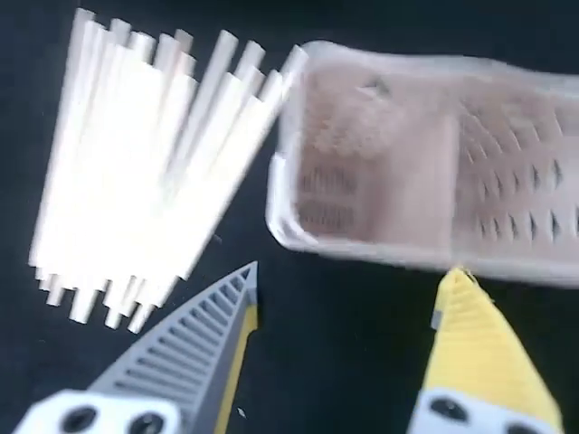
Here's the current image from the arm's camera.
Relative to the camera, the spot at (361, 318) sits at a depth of 32 centimeters.
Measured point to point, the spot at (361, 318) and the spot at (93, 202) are 22 centimeters apart.
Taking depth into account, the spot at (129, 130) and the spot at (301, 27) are 16 centimeters apart.
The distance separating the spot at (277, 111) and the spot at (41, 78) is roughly 18 centimeters.
